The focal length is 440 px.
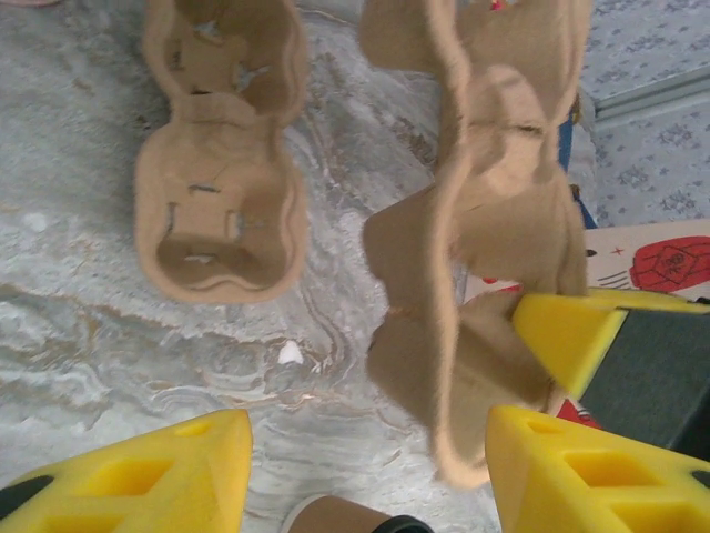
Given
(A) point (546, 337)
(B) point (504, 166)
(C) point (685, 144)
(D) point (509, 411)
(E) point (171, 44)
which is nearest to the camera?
(D) point (509, 411)

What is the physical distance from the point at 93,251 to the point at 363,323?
21.1 centimetres

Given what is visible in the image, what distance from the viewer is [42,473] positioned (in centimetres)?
6.6

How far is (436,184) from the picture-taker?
109mm

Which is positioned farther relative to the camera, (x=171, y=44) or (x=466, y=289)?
(x=466, y=289)

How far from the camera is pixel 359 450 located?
1.206ft

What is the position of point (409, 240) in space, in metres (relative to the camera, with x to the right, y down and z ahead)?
(0.013, -0.007, 0.119)

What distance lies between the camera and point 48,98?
236 millimetres

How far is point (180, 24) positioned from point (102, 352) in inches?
8.35

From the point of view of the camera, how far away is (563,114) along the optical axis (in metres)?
0.157

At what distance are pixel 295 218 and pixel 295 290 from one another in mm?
71

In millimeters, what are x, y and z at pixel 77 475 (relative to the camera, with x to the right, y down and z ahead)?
(-42, 31, 64)

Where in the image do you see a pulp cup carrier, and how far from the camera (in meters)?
(488, 244), 0.178 meters

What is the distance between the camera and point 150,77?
0.890 ft

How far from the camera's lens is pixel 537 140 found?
0.441 ft

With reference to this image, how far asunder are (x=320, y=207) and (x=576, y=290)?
0.225 m

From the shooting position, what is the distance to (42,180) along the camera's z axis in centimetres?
23.2
